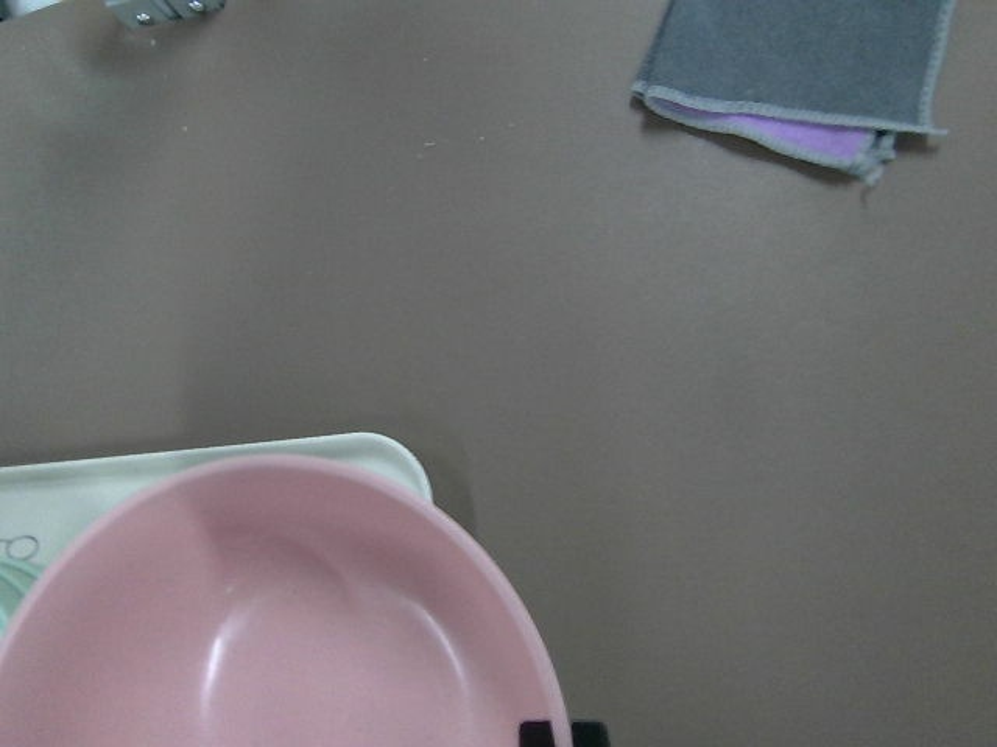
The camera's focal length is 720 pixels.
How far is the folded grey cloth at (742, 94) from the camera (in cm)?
32.7
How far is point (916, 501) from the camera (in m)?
0.303
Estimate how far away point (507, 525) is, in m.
0.333
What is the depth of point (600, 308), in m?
0.343
